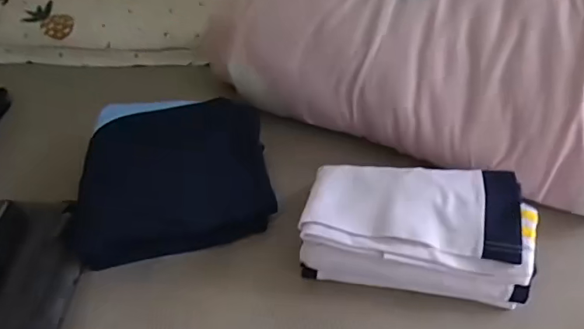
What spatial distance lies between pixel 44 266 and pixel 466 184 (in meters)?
0.506

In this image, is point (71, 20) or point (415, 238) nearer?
point (415, 238)

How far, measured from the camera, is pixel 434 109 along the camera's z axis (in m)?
0.591

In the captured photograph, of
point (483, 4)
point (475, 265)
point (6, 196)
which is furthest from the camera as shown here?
point (6, 196)

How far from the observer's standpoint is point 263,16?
0.706 m

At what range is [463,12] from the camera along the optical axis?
23.53 inches

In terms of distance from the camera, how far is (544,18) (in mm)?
561

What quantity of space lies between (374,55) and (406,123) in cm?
10.7

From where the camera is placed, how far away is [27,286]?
1.568 feet

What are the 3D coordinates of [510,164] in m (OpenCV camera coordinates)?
(0.286, 0.000, 0.559)

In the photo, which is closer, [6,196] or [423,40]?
[423,40]

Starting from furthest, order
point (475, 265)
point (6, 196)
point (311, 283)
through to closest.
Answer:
1. point (6, 196)
2. point (311, 283)
3. point (475, 265)

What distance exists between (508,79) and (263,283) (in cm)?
42.7

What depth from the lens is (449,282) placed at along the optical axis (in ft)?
1.554

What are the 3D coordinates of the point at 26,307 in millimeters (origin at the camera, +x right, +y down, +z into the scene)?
(-289, 155, 476)

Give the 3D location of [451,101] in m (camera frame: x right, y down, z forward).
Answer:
(0.217, -0.085, 0.583)

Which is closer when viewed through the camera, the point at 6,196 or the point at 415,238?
the point at 415,238

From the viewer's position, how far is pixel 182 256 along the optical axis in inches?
21.18

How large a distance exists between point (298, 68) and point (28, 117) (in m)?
0.802

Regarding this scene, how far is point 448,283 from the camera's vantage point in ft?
1.560

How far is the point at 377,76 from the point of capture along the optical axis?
615 mm

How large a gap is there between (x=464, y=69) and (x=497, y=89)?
51 millimetres

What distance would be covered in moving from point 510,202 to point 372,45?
0.941 ft
